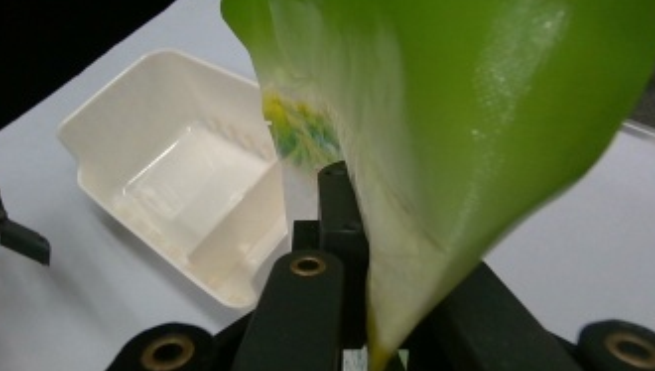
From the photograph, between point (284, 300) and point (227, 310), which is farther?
point (227, 310)

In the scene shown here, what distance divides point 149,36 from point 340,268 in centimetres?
60.5

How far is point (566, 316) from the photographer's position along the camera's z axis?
0.937 feet

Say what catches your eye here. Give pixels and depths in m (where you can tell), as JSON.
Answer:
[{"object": "tray", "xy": [112, 135], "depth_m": 0.397}, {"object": "pouch", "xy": [467, 96]}]

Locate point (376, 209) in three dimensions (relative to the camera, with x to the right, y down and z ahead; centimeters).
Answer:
(0.9, 0.5, 8.3)

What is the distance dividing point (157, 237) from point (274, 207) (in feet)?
0.374

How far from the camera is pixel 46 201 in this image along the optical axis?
1.452 feet

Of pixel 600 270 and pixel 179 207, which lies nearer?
pixel 600 270

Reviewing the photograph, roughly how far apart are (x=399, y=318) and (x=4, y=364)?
40.8cm

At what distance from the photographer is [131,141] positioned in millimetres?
416

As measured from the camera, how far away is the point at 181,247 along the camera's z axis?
1.243ft

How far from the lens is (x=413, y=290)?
2.70 inches

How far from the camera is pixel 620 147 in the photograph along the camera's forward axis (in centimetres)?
35.3

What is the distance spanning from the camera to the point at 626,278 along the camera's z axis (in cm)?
29.1

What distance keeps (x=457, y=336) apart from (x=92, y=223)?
0.433m

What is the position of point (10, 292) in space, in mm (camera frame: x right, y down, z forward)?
(-285, 97, 388)

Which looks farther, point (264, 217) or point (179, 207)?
point (179, 207)

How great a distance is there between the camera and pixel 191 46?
0.553 m
